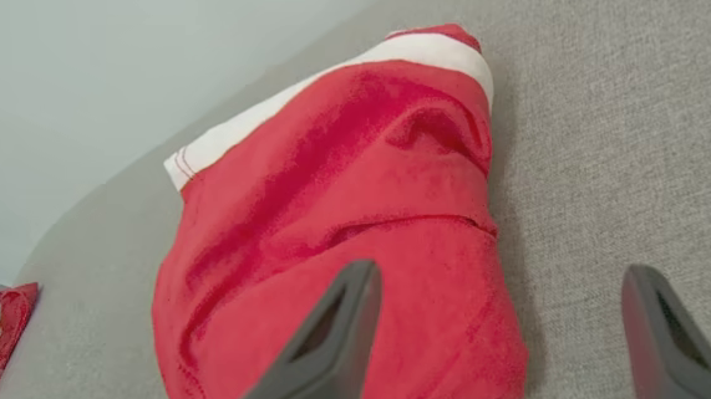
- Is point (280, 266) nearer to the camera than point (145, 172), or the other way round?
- Point (280, 266).
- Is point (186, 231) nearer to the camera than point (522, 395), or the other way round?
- Point (522, 395).
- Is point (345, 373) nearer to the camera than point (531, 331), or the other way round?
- Point (345, 373).
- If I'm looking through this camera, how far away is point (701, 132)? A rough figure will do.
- Approximately 17 centimetres.
